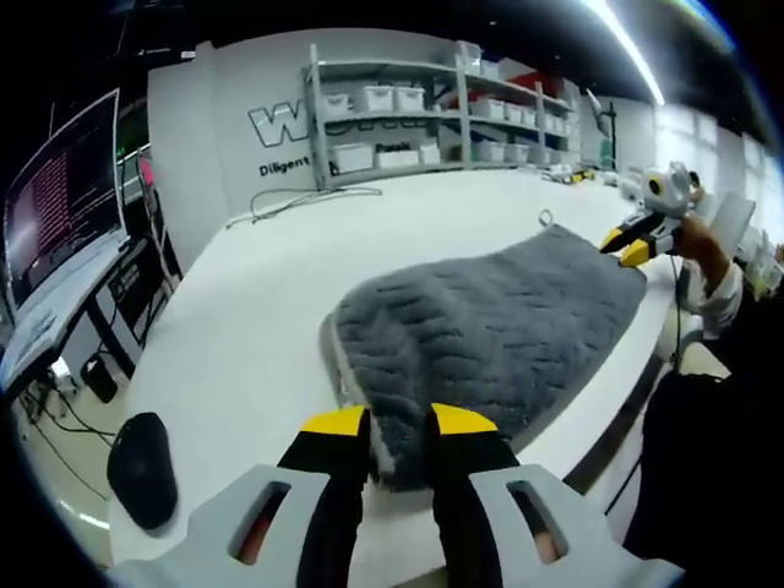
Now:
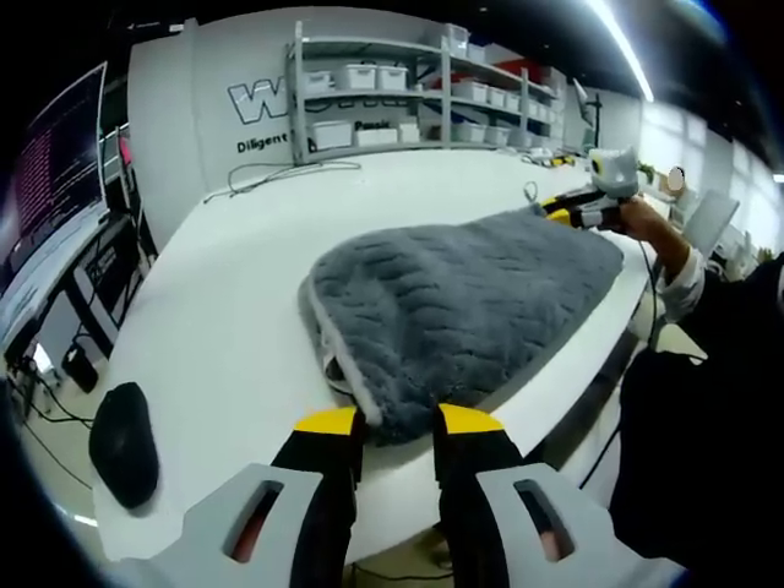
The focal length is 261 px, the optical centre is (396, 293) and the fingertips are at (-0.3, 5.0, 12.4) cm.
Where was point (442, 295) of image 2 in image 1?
[464, 342]
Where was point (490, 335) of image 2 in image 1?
[512, 381]
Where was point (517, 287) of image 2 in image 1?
[540, 326]
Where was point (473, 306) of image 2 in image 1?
[495, 352]
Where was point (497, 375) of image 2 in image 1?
[518, 422]
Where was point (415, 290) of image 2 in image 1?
[437, 337]
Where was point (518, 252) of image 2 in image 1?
[542, 287]
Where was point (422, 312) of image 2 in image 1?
[443, 362]
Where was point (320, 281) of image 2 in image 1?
[343, 324]
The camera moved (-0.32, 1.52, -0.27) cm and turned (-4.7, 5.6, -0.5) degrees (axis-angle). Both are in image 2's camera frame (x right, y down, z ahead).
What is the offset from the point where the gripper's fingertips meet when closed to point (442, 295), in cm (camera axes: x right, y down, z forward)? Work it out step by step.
In image 1: (464, 342)
Lens distortion: small
Without the rotation = (464, 342) rotated by (4.7, -5.6, 0.5) degrees = (436, 320)
Shift in y = 320 − 295 = 25 px
Pixels from centre = 320 − 293 = 27 px
Depth = (focal length × move down − pixels from centre × move ahead) / shift = (261 × 1.52 − 27 × (-0.27)) / 25 = (396.72 − (-7.29)) / 25 = 404.01 / 25 = 16.2 cm
Right of the camera = (x − centre x) × depth / focal length = (442 − 396) × 16.2 / 261 = 2.9 cm
Down from the camera = (y − centre y) × depth / focal length = (295 − 293) × 16.2 / 261 = 0.1 cm
From the fingertips = (right, down, depth) − fingertips = (2.9, 0.1, 16.2) − (-0.3, 5.0, 12.4) = (3.2, -4.9, 3.8) cm
If I closed now, would that point be between the fingertips? no
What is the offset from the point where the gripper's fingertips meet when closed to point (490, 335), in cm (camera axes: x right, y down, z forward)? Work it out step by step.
In image 1: (512, 381)
Lens distortion: too large to triangulate
Depth ≈ 14.0 cm
Right of the camera ≈ 5.3 cm
Down from the camera ≈ 2.4 cm
From the fingertips = (right, down, depth) − fingertips = (5.3, 2.4, 14.0) − (-0.3, 5.0, 12.4) = (5.6, -2.6, 1.6) cm
If I closed now, would that point be between the fingertips? no
